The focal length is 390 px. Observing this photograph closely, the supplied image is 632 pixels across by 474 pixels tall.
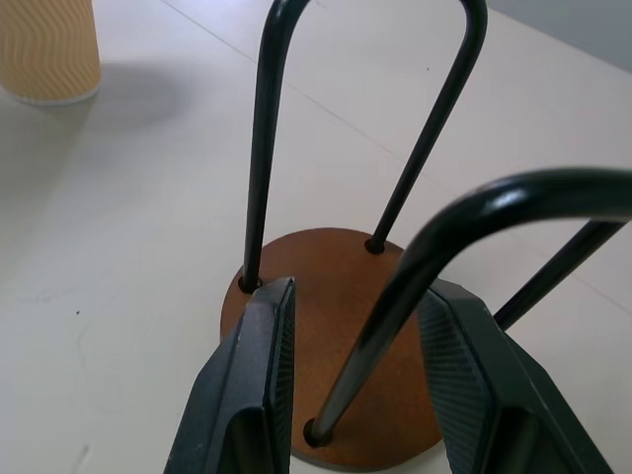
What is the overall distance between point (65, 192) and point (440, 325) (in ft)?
0.66

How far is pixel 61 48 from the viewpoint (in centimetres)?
21.9

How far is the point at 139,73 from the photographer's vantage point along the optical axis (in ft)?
0.91

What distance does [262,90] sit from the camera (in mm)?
93

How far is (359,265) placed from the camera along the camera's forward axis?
0.618 feet

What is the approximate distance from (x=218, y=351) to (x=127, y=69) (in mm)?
276

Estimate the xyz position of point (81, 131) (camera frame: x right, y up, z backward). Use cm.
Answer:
(-13.8, 6.3, -23.1)

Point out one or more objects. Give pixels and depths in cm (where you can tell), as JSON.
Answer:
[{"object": "tan cup", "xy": [50, 50], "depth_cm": 21.7}, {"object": "holder", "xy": [336, 346]}]

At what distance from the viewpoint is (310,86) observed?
0.30 meters

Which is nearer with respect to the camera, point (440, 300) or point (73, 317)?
point (440, 300)

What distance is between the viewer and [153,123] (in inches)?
9.68

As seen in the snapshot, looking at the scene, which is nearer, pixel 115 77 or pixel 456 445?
pixel 456 445

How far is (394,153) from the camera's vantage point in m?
0.27

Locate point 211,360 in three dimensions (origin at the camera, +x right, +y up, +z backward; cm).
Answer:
(-1.7, -2.1, -6.7)

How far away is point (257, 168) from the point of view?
0.366 feet

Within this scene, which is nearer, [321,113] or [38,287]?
[38,287]

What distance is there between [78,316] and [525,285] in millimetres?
163
